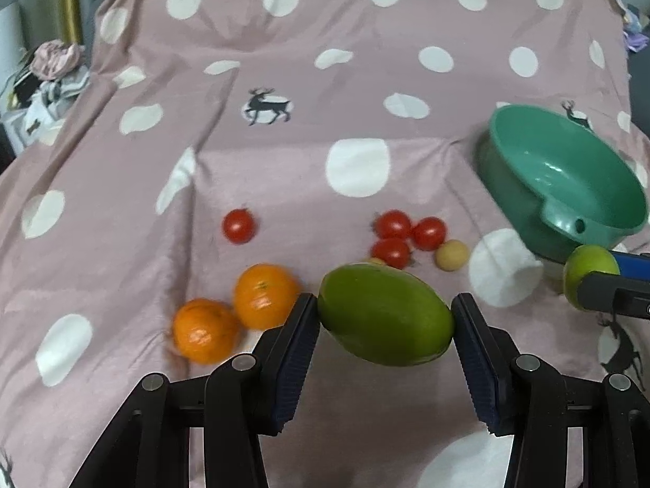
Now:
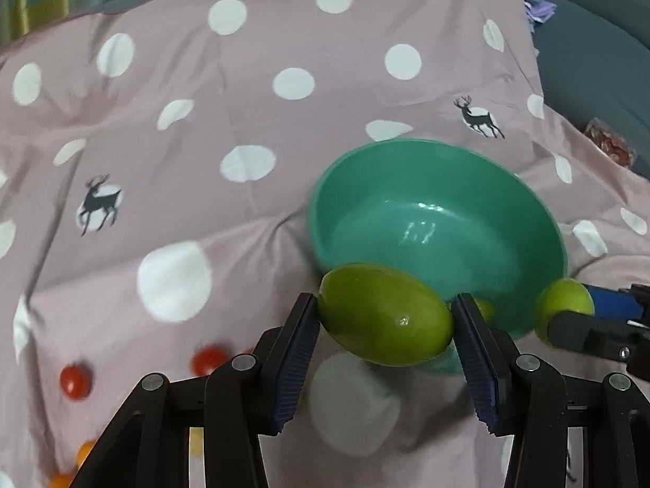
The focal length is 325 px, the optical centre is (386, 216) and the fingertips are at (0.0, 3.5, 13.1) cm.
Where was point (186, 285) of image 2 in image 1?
[365, 171]
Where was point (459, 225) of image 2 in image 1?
[572, 185]
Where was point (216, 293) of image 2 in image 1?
[392, 183]
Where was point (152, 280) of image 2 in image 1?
[339, 160]
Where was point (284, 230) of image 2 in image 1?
[454, 148]
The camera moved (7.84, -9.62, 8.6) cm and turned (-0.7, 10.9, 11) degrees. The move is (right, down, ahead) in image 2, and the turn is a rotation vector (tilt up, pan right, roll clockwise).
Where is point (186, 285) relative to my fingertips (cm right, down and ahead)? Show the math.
Match in image 1: (365, 171)
Lens distortion: too large to triangulate
Estimated depth ≈ 22.9 cm
Right of the camera ≈ -16.7 cm
Down from the camera ≈ 5.8 cm
From the fingertips = (right, down, depth) - fingertips = (-16.7, 5.8, 22.9) - (0.0, 3.5, 13.1) = (-16.7, 2.3, 9.8) cm
Between the fingers? no
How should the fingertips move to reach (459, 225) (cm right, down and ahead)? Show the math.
Match in image 1: (572, 185)
Lens distortion: too large to triangulate
Estimated depth ≈ 33.6 cm
Right of the camera = (x - centre x) · depth / focal length = (459 - 386) · 33.6 / 325 = 7.5 cm
Down from the camera = (y - centre y) · depth / focal length = (225 - 216) · 33.6 / 325 = 0.9 cm
From the fingertips = (right, down, depth) - fingertips = (7.5, 0.9, 33.6) - (0.0, 3.5, 13.1) = (7.5, -2.6, 20.5) cm
Between the fingers? no
